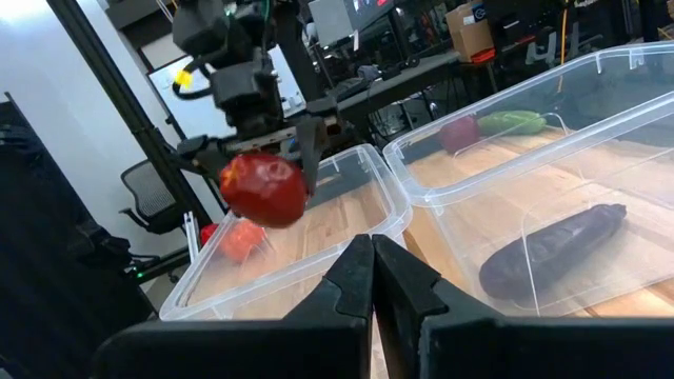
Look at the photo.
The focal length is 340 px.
**To tow the eggplant at (562, 243) toward the nearer side edge of the picture, do you pull it left?
1: yes 2: no**
2

**Approaching the pepper at (263, 187) to sweep it over to the eggplant at (562, 243): come at it from the left or right, in camera terms?
1: right 2: left**
2

